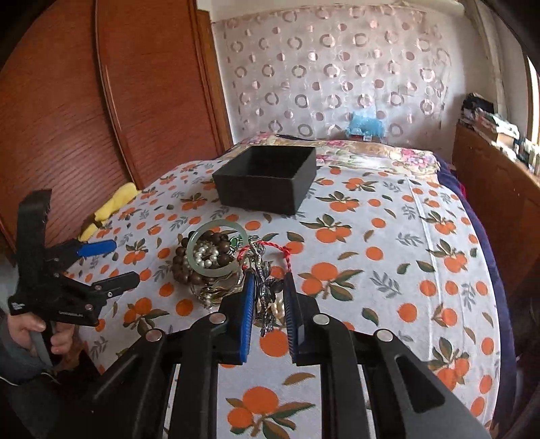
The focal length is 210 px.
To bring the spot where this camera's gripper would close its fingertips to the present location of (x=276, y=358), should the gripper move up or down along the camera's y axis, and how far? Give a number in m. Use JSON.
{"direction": "down", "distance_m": 0.069}

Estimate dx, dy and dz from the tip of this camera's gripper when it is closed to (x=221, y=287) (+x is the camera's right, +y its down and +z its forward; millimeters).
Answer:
(-49, 24, 71)

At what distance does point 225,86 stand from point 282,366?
2.523 metres

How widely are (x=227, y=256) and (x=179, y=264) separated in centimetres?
6.7

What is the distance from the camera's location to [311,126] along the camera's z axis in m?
1.931

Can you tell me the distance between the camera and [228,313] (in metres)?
0.083

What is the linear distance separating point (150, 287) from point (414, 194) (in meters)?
0.416

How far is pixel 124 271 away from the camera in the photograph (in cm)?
24.2

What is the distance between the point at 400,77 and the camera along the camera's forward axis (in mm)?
1212

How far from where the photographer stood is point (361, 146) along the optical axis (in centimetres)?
119.1

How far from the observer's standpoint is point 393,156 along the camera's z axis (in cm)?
107.1

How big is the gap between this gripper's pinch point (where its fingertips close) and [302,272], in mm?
88

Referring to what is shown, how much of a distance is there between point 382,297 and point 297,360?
0.471 feet

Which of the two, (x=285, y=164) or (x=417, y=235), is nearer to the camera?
(x=417, y=235)

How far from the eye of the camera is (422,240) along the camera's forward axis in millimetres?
212

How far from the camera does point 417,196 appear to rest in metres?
0.282

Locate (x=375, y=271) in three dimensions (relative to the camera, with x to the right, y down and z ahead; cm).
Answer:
(11.1, 4.5, 19.4)

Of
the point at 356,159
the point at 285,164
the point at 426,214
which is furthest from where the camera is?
the point at 356,159

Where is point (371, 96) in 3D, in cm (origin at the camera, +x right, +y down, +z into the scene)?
(96.3, -123.9, 149.3)

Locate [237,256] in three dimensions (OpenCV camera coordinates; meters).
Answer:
(-0.035, 0.031, 0.224)

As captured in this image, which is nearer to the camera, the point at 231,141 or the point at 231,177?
the point at 231,177

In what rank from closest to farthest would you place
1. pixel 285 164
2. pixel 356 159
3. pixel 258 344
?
1. pixel 258 344
2. pixel 285 164
3. pixel 356 159

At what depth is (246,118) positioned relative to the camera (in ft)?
6.968

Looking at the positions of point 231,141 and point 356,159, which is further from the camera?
point 231,141

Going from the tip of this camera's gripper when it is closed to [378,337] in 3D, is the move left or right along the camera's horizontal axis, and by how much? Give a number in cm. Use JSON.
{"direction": "right", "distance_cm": 4.1}

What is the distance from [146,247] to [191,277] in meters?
0.129

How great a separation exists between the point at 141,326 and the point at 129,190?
0.638 metres
